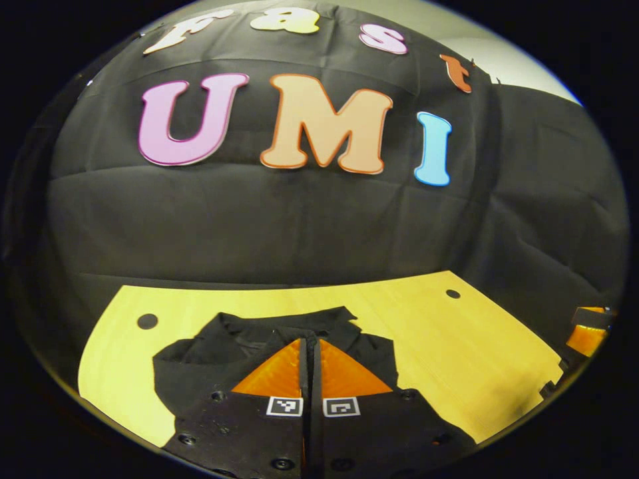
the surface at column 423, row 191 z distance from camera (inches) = 23.0
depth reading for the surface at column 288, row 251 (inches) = 21.8
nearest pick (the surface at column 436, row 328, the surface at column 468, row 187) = surface at column 436, row 328
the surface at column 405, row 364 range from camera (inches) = 11.4
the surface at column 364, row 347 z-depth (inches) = 12.6
